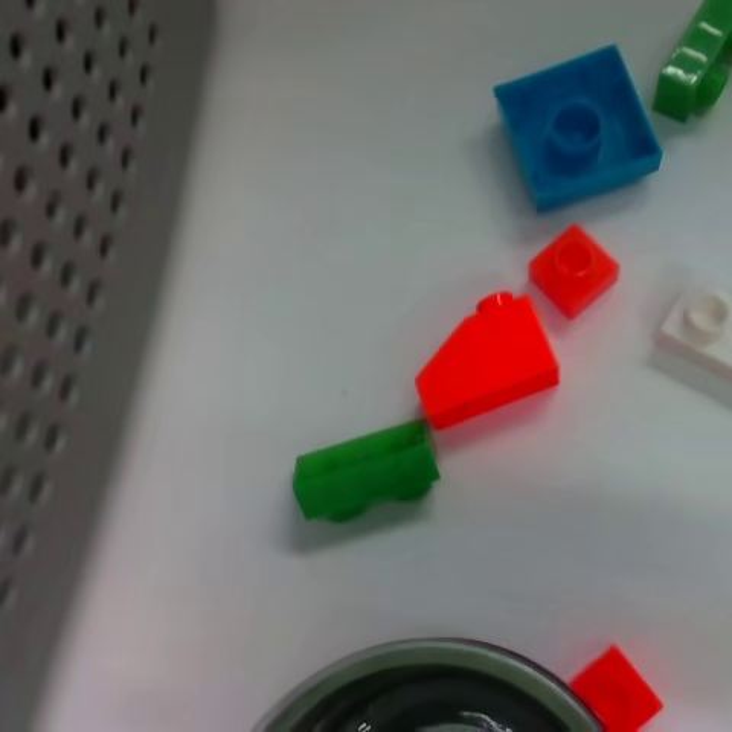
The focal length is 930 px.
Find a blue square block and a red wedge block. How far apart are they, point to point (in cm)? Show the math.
Blue square block: pixel (578, 125), depth ≈ 22.7 cm
Red wedge block: pixel (485, 365), depth ≈ 20.7 cm
Offset across the image ≈ 6.3 cm
Depth offset = 22.7 - 20.7 = 2.0 cm
Straight-line distance = sqrt(offset across the image^2 + depth offset^2) = sqrt(6.3^2 + 2.0^2) = 6.6 cm
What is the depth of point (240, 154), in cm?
24.2
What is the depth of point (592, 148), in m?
0.221
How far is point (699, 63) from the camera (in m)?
0.222
